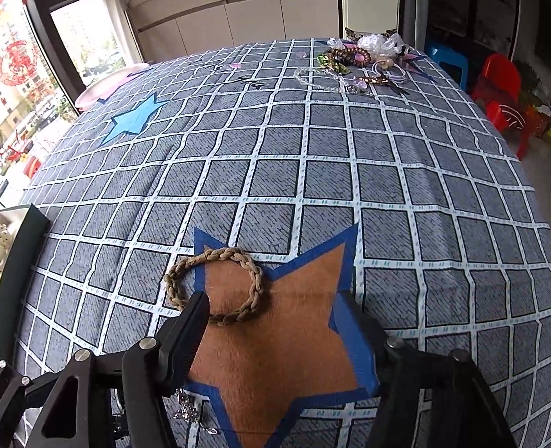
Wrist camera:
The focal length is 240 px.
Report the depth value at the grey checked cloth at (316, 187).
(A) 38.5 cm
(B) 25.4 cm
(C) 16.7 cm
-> C
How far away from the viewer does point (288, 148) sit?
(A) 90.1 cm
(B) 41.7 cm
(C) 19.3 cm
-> C
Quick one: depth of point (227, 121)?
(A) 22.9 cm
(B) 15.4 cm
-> A
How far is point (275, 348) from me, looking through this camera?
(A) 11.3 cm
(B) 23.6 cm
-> A
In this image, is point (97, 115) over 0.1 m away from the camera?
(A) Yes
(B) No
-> A
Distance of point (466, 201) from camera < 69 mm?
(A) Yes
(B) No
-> B
